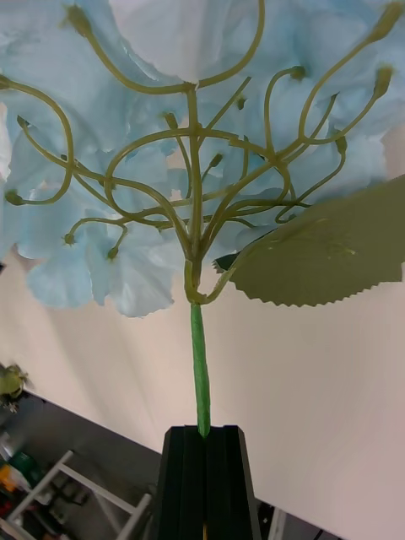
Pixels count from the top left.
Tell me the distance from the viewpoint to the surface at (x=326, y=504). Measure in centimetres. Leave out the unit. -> 31.4
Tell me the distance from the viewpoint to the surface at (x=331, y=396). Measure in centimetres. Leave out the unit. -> 24.7
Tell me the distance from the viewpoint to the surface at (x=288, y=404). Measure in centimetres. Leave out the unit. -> 27.5
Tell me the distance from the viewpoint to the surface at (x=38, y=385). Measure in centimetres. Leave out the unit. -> 57.6
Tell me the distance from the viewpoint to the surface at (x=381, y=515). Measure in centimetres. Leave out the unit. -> 28.1
